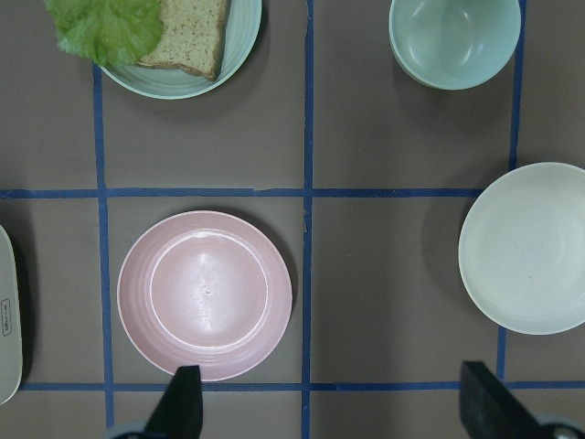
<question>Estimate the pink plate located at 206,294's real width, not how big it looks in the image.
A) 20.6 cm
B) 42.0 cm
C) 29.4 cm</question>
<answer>A</answer>
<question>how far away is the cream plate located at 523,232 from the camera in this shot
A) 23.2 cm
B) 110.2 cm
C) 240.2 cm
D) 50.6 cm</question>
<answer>D</answer>
